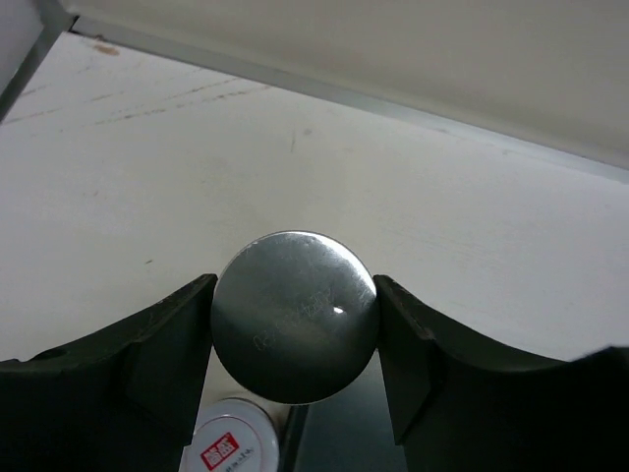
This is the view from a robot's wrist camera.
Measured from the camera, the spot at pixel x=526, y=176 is 0.40 metres away.
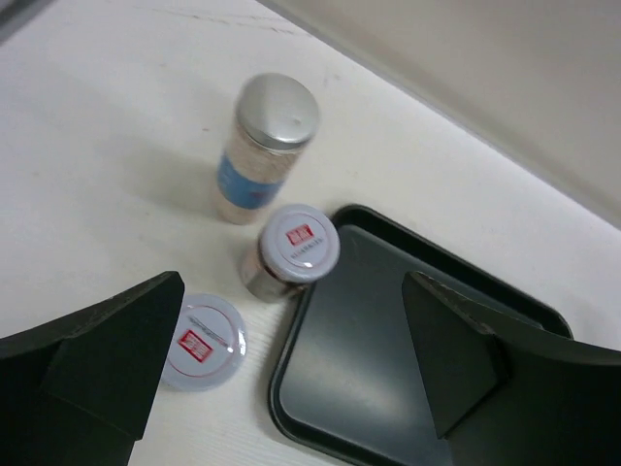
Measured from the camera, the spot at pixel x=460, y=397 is 0.10 metres away.
